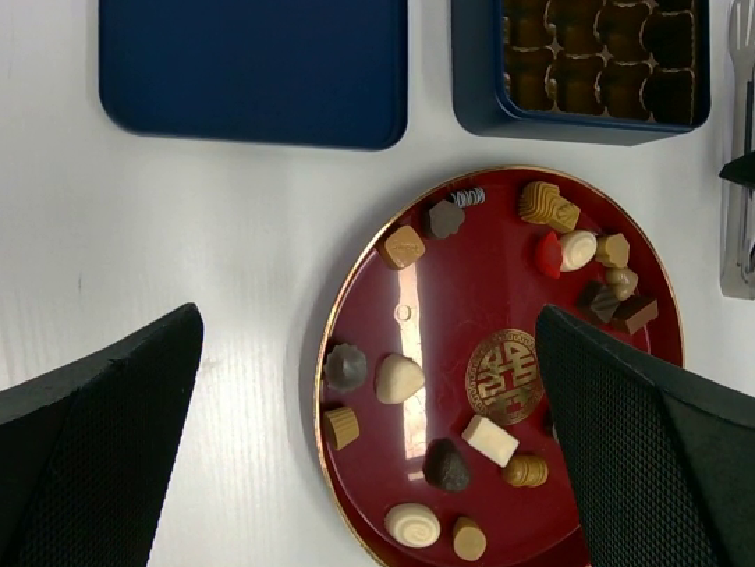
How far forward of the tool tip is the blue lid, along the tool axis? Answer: 24.3 cm
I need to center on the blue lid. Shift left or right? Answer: left
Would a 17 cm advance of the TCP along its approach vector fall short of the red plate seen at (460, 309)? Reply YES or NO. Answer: NO
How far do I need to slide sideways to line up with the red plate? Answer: right by 6.1 cm
